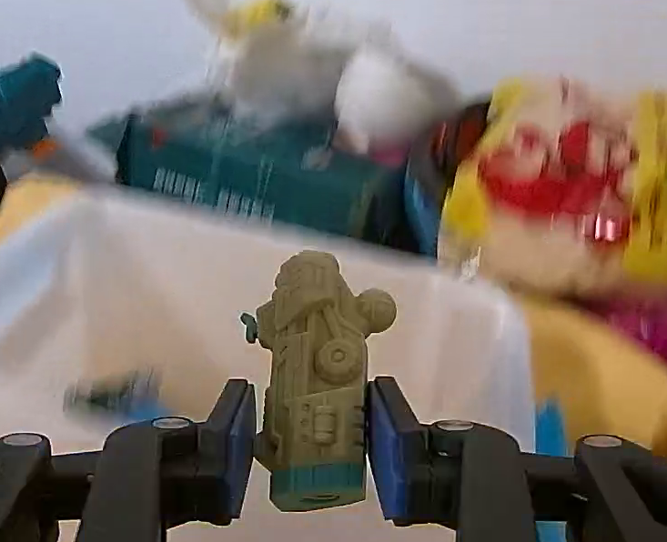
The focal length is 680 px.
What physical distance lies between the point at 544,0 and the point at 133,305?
481 mm

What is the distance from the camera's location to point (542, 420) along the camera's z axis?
0.325m

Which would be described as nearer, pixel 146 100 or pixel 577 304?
pixel 577 304

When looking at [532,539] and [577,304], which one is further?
[577,304]

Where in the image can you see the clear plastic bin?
[100,282]

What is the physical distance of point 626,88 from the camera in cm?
61.3

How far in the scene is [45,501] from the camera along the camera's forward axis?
3.27 inches

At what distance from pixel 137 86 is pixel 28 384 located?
597 mm

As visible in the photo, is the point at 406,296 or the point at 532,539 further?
the point at 406,296

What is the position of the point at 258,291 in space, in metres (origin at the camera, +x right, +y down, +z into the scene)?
(-0.043, 0.012, 0.395)

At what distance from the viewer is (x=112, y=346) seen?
0.427m

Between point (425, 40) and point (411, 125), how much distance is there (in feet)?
0.383

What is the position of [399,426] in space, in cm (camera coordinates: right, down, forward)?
(1.1, 2.6, 11.0)

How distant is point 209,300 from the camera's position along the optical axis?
0.405m

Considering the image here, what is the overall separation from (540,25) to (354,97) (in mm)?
202

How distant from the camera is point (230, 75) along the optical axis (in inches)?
24.44

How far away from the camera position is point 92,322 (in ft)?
1.363

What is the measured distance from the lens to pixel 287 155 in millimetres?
616
